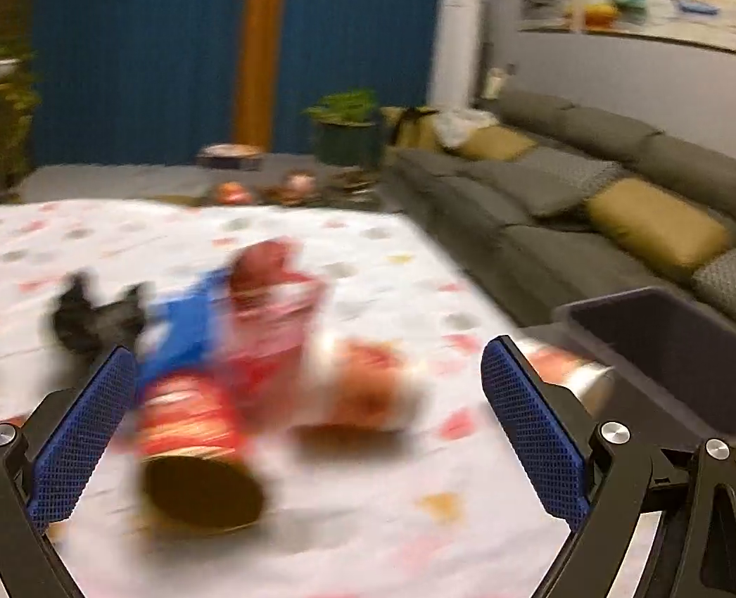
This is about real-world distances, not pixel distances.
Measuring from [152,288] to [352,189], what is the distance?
2.226 feet

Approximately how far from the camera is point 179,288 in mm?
405

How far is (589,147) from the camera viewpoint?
6.562 feet

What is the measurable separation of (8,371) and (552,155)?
2370mm

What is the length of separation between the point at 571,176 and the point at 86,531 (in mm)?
2126

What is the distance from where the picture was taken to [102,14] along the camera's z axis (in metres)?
2.137

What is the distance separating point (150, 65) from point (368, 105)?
213.2 cm

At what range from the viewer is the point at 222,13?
96.78 inches

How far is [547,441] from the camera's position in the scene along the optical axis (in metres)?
0.081

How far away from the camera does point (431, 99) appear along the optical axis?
321.6cm

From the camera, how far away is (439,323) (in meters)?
0.435

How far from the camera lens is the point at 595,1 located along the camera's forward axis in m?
1.877

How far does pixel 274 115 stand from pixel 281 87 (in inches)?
8.71

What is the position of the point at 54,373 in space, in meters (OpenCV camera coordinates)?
(-0.235, 0.069, 0.263)

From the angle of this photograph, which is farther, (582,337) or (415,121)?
(415,121)

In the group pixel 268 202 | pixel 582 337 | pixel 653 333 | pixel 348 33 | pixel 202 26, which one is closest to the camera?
pixel 582 337

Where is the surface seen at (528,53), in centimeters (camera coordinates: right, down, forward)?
(123.3, -170.5, 259.2)

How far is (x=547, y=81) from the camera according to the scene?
2484 mm

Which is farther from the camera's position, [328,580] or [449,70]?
[449,70]

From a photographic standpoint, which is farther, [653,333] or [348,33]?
[348,33]

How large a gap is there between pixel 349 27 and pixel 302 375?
331.1cm

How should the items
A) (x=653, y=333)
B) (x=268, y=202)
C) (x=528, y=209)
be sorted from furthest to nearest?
1. (x=528, y=209)
2. (x=268, y=202)
3. (x=653, y=333)

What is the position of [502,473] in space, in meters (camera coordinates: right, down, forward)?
(0.096, 0.124, 0.275)
